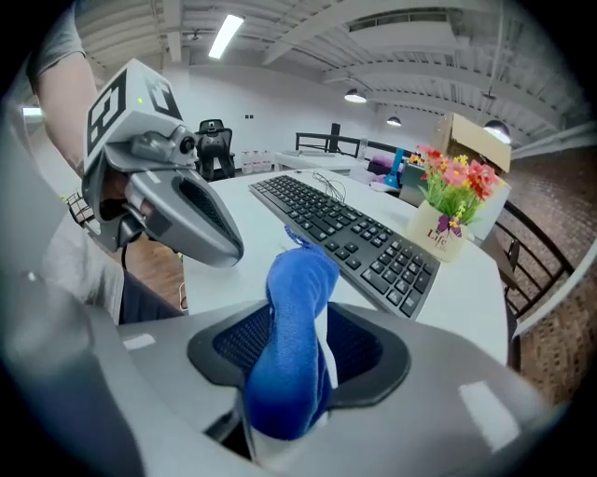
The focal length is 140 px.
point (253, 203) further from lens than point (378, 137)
no
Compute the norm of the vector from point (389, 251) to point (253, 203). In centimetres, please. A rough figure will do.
about 29cm
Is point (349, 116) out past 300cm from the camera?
yes
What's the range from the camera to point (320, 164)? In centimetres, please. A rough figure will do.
about 77cm
